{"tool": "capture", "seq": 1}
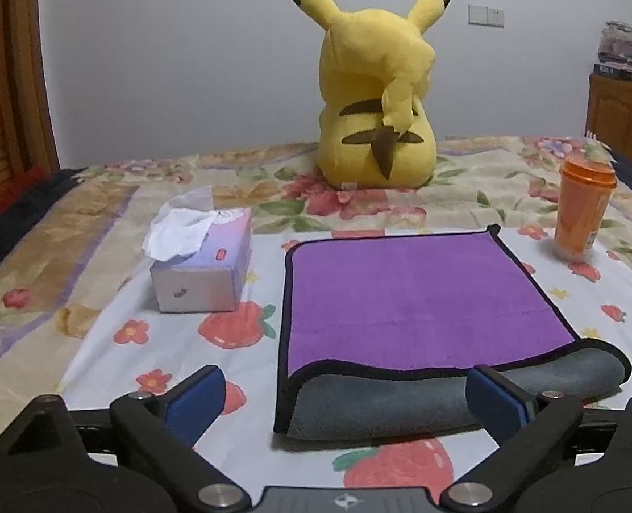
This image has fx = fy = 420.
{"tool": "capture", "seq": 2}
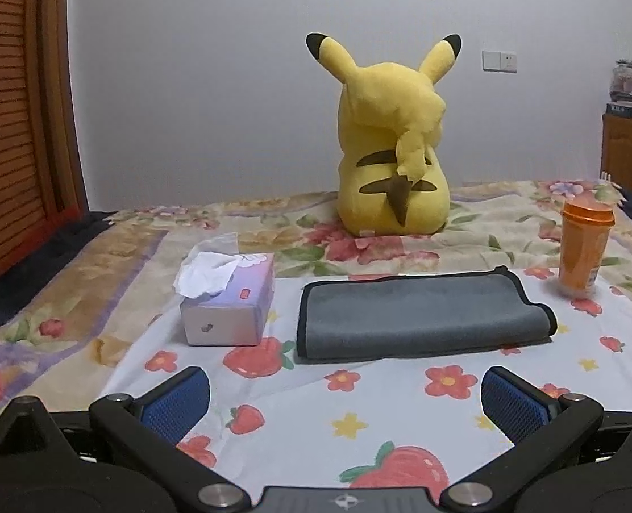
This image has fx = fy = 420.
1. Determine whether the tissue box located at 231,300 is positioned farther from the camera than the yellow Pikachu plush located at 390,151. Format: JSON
{"value": false}
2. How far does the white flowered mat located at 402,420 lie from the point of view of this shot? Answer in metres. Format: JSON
{"value_m": 0.35}
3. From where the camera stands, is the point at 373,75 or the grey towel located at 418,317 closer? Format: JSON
{"value": "grey towel located at 418,317"}
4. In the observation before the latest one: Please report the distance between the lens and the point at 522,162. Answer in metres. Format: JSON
{"value_m": 0.93}
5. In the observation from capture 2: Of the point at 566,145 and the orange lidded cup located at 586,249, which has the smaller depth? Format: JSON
{"value": "orange lidded cup located at 586,249"}
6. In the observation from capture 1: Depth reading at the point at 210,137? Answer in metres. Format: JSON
{"value_m": 1.73}
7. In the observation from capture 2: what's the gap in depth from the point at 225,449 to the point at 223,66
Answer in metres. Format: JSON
{"value_m": 1.32}
